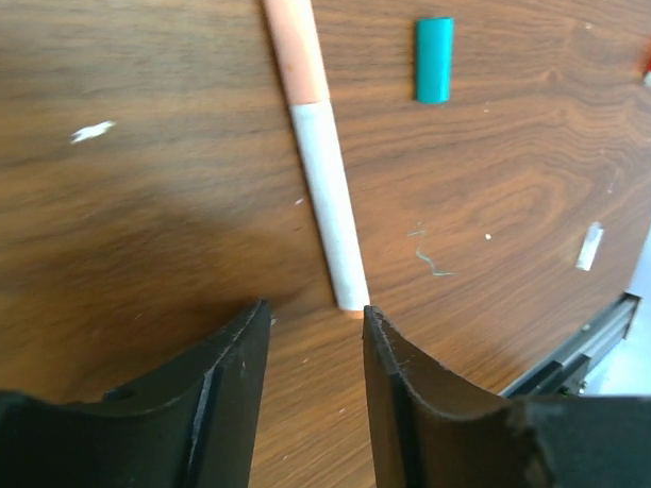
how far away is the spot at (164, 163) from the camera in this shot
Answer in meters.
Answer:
approximately 0.114 meters
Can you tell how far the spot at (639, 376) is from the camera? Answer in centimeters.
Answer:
approximately 63.4 centimeters
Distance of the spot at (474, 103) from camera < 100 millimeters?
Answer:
no
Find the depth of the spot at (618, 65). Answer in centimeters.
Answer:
approximately 29.0 centimeters
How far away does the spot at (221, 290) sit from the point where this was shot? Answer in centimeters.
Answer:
approximately 13.8 centimeters
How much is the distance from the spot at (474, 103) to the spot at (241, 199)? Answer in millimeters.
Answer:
approximately 127 millimeters
